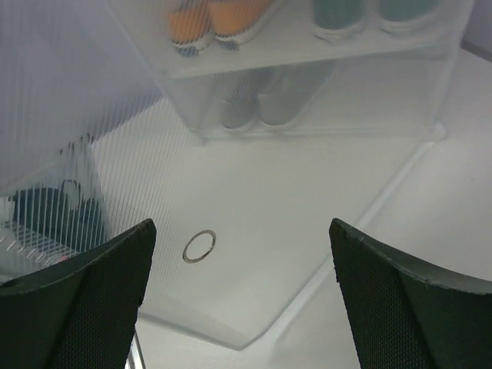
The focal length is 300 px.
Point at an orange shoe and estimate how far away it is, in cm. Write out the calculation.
Position in the image: (190, 23)
Opposite edges: (170, 31), (211, 24)
Span in the image = sqrt((211 - 170)**2 + (31 - 24)**2) = 42 px
Physical span ~ 6.2 cm
Depth = focal length * physical span / span in the image = 300 * 6.2 / 42 = 44.3 cm
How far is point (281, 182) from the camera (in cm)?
49.2
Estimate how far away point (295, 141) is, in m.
0.53
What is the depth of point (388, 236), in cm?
39.9
